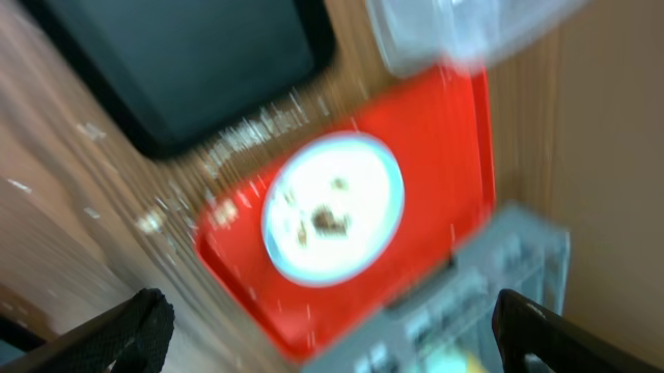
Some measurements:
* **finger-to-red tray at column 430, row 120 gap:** 37.8 centimeters
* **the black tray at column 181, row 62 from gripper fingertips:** 25.7 centimeters
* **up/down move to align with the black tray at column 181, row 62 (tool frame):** up by 4.3 centimeters
